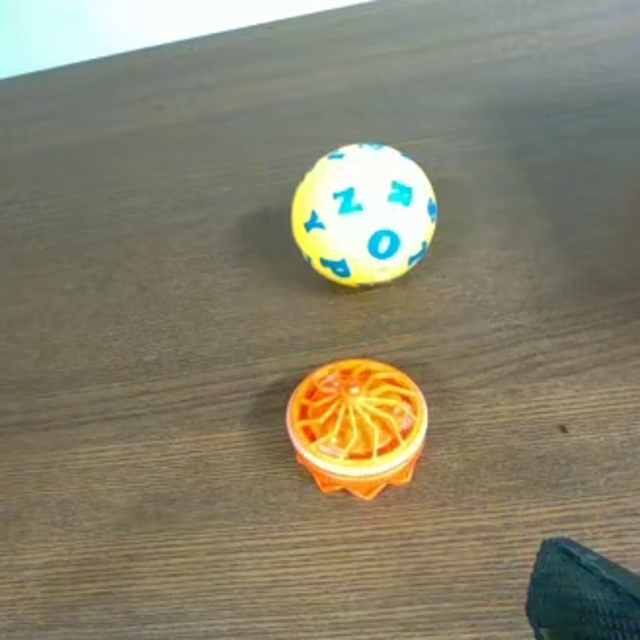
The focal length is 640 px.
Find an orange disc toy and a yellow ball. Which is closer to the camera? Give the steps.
Orange disc toy: at (358, 416), depth: about 23.0 cm
Yellow ball: at (365, 207), depth: about 26.6 cm
Depths: 23.0 < 26.6
Closer to the camera: orange disc toy
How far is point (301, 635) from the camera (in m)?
0.211
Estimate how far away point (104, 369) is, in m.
0.310
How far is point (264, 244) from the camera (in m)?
0.349
